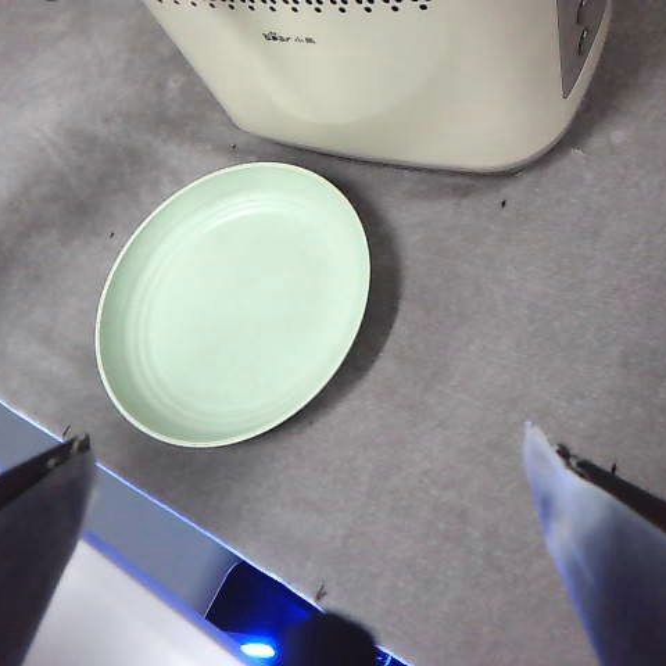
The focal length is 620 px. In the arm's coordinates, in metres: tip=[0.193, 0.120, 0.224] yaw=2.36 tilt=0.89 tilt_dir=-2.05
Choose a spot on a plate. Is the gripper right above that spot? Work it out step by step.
Plate: pixel (232, 304)
Spot straight below the gripper: (458, 567)
Offset right in the image ≈ -0.134 m
Offset up in the image ≈ 0.171 m
Image right, in the arm's axes = (cos(yaw), sin(yaw)) = (cos(2.36), sin(2.36)) = (-0.710, 0.704)
Image up, in the arm's axes = (-sin(yaw), cos(yaw)) = (-0.704, -0.710)
Move = offset right * image right + offset up * image up = -0.134 * (-0.710, 0.704) + 0.171 * (-0.704, -0.710) = (-0.025, -0.216) m
Target = tip + move = (0.193, 0.120) + (-0.025, -0.216) = (0.168, -0.096) m
Length of the move = sqrt((-0.025)^2 + (-0.216)^2) = 0.217 m
Lined up (within 0.02 m)? 0.217 >= 0.02, so no
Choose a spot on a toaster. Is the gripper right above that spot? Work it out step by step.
Toaster: pixel (441, 83)
Spot straight below the gripper: (458, 567)
Offset right in the image ≈ 0.026 m (measured in the arm's xy plane; from this camera angle, the point appears left of the landing spot)
Offset up in the image ≈ 0.218 m
Image right, in the arm's axes = (cos(yaw), sin(yaw)) = (cos(2.36), sin(2.36)) = (-0.710, 0.704)
Image up, in the arm's axes = (-sin(yaw), cos(yaw)) = (-0.704, -0.710)
Move = offset right * image right + offset up * image up = 0.026 * (-0.710, 0.704) + 0.218 * (-0.704, -0.710) = (-0.172, -0.136) m
Target = tip + move = (0.193, 0.120) + (-0.172, -0.136) = (0.021, -0.016) m
Length of the move = sqrt((-0.172)^2 + (-0.136)^2) = 0.219 m
Lined up (within 0.02 m)? 0.219 >= 0.02, so no
